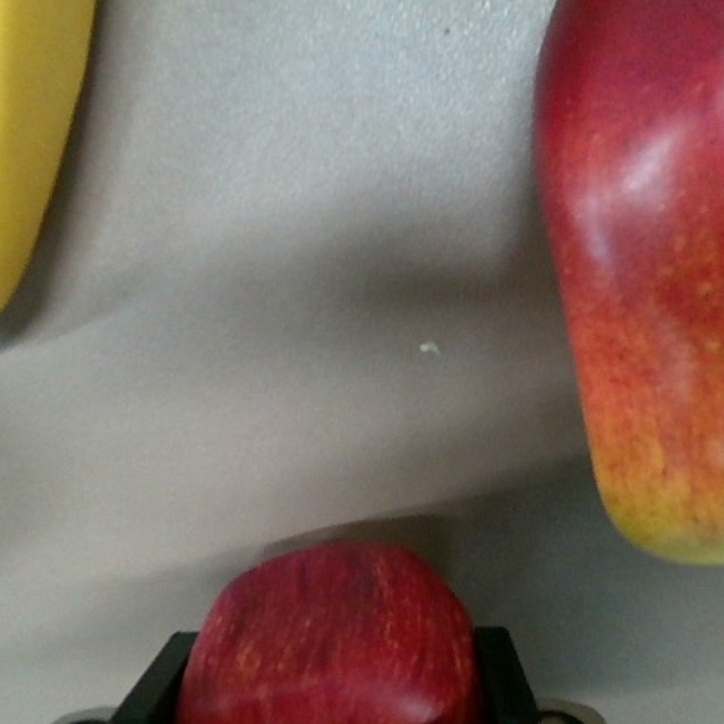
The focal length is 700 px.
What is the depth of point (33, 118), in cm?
12.7
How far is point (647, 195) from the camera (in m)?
0.099
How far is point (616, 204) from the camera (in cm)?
10.3
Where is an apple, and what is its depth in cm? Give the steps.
Position in the image: (333, 697)
Edges: (183, 682), (479, 682)
Size in the image = 479 - 183 = 296 px
Physical size ~ 5.5 cm
Distance = focal length * physical size / size in the image = 700 * 5.5 / 296 = 13.0 cm
